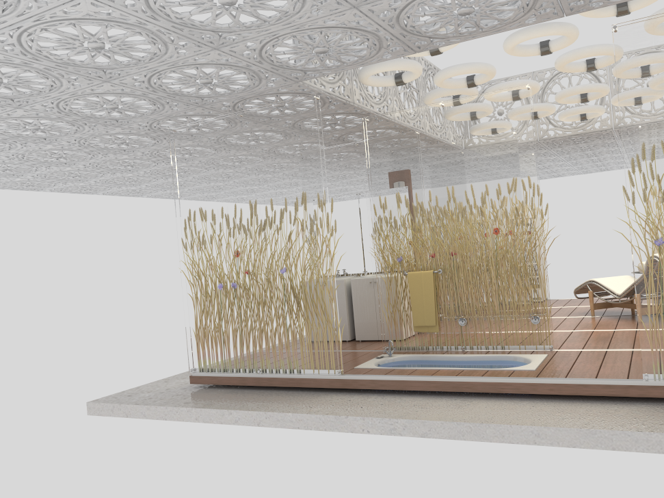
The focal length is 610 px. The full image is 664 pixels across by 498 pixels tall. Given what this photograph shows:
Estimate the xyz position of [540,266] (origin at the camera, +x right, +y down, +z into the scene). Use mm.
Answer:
(2035, 170, 5903)

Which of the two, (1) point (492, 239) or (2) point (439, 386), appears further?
(1) point (492, 239)

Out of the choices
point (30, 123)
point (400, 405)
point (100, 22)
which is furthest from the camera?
point (30, 123)

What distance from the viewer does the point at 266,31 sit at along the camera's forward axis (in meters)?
4.48

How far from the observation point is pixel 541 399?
4.76 m

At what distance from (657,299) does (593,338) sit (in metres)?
2.13

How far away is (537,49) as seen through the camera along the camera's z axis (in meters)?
6.25

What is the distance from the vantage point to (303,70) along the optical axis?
5462 mm

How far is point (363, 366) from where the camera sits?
5.90 metres

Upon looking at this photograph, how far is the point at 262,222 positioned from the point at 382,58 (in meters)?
1.90

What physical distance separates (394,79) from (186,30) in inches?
124

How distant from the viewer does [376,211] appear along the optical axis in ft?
22.0

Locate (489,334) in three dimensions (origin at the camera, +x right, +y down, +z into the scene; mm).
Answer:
(1608, 867, 6157)

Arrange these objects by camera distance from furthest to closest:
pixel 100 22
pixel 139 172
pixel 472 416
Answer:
1. pixel 139 172
2. pixel 472 416
3. pixel 100 22

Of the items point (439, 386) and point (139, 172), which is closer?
point (439, 386)

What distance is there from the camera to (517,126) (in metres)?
5.97

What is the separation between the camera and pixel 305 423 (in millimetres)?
4970

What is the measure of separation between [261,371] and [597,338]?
3.52m

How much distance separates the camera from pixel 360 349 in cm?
697

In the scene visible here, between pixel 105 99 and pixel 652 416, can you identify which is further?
pixel 105 99

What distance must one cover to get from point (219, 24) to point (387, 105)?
12.6 feet

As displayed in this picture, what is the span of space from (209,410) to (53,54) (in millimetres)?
3201

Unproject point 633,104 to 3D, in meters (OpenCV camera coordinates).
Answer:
(2.17, -1.04, 4.37)
